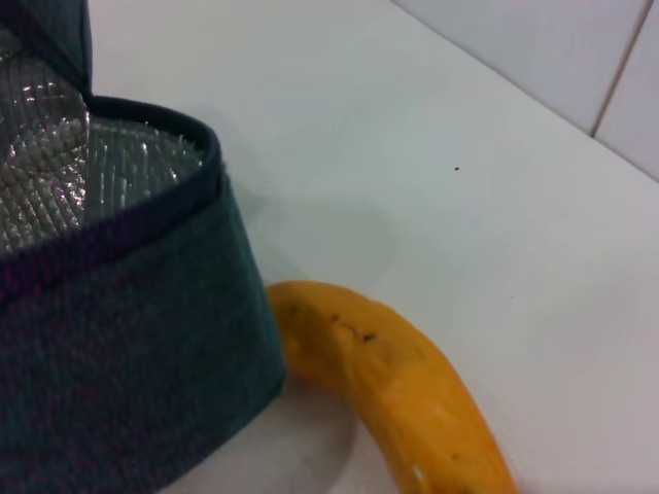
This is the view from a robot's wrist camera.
Operator: how far away is point column 483, row 203 from point column 354, row 197
(in cm)
Robot: 6.6 cm.
Operator: Can you measure point column 330, row 104 to point column 358, row 245, in cm?
Robot: 11.0 cm.
Operator: If I'm looking through this camera, how far away is point column 483, row 203, in cm?
Robot: 31.8 cm.
Operator: So how far away from us is point column 426, row 196 in this picture, in cm?
Robot: 31.8 cm.
Operator: Depth-wise, how much farther is point column 330, row 104 than point column 438, row 239, in cm?
Robot: 6.5 cm.
